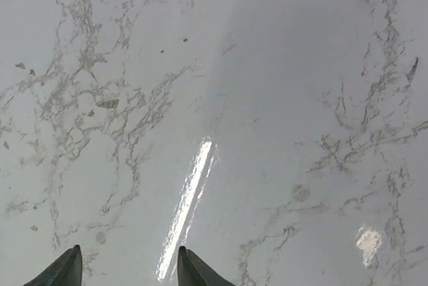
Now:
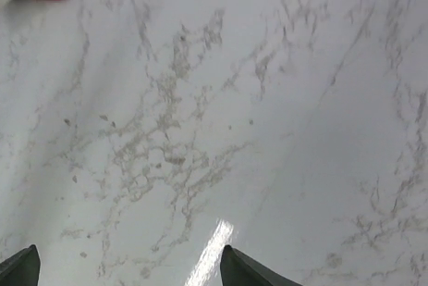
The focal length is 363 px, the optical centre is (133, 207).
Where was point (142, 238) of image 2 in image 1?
[90, 200]
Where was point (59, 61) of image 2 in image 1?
out of view
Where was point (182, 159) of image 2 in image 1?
[115, 101]
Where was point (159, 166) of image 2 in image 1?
[92, 113]
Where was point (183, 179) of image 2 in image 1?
[121, 124]
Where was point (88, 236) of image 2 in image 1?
[34, 207]
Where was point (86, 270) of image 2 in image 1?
[41, 244]
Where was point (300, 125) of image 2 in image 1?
[244, 32]
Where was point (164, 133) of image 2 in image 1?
[89, 73]
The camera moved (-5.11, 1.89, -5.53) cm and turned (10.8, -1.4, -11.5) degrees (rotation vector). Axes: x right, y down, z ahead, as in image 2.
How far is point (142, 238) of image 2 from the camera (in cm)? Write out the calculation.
Match in image 1: (90, 200)
Lens distortion: small
Without the rotation = (90, 200) rotated by (-10.8, 1.4, 11.5) degrees = (94, 261)
Shift in x = 94 - 142 = -48 px
Pixels from centre = 94 - 133 = -39 px
Depth = (focal length × move right - pixels from centre × move ahead) / shift = (363 × (-5.11) - (-39) × (-5.53)) / (-48) = (-1854.93 - 215.67) / (-48) = -2070.6 / (-48) = 43.1 cm
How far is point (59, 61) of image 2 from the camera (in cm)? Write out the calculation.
Match in image 1: out of view, so can't triangulate
Depth by eye ≈ 54.7 cm
